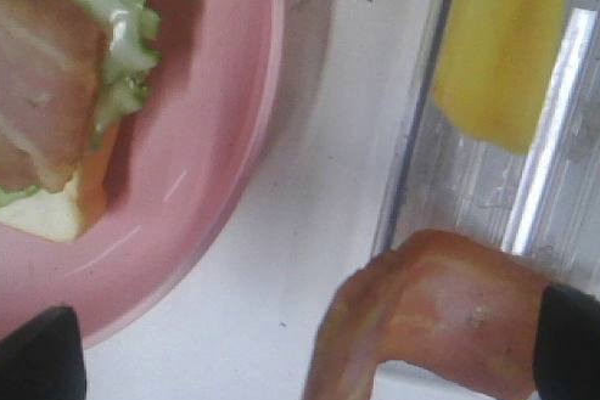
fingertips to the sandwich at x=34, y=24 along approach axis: 4.6 cm
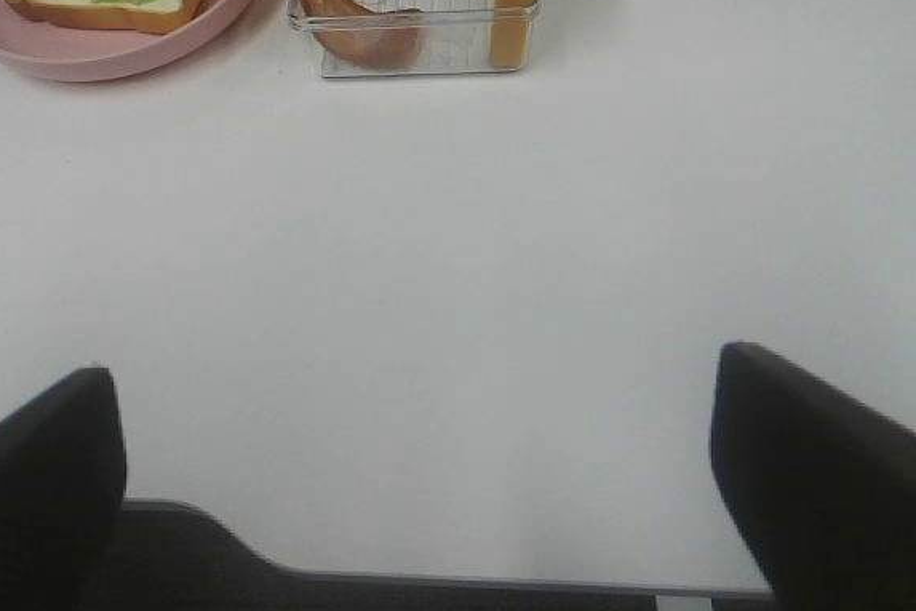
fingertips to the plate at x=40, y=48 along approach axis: 39.3 cm
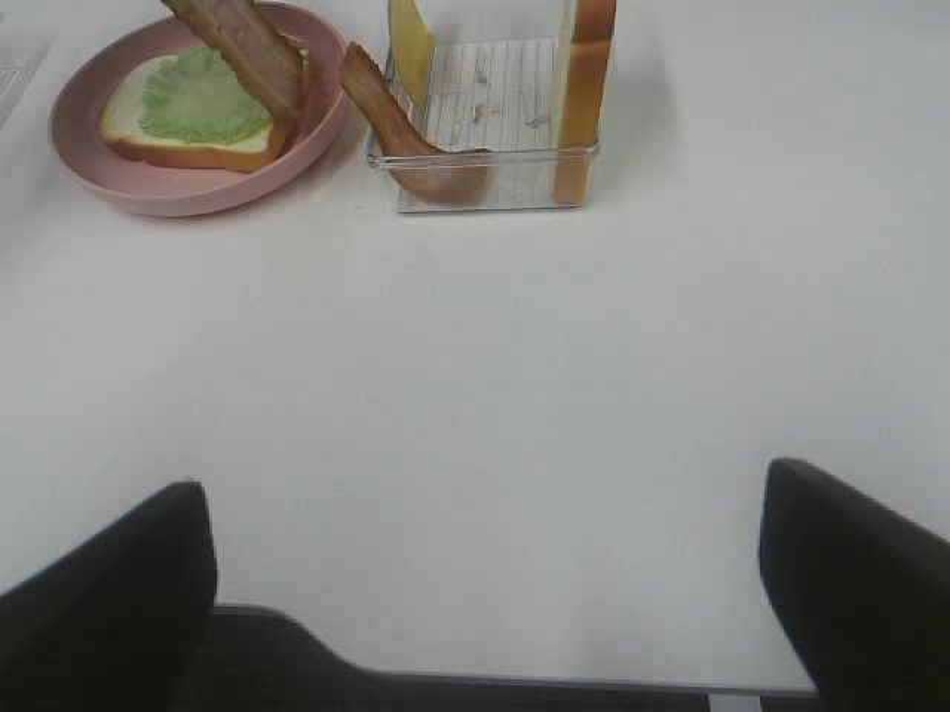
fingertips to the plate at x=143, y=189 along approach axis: 39.0 cm
